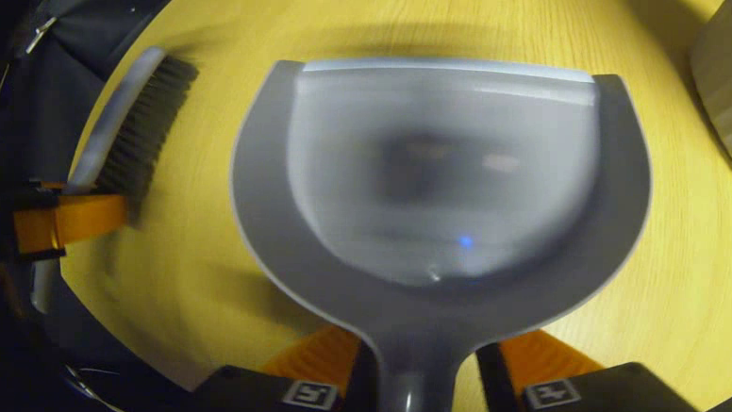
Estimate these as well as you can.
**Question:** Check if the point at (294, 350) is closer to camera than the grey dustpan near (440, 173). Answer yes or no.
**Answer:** Yes.

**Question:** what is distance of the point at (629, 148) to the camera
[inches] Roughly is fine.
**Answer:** 4 inches.

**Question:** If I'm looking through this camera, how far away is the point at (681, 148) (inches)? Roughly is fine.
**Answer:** 4 inches.

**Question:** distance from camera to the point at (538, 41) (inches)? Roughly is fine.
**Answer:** 6 inches.

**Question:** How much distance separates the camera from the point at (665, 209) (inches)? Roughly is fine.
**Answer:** 4 inches.

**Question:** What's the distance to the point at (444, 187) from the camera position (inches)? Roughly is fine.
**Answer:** 6 inches.

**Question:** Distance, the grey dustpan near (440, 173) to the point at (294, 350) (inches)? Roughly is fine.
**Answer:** 5 inches.

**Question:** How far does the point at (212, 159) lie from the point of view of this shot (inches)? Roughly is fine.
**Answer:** 8 inches.

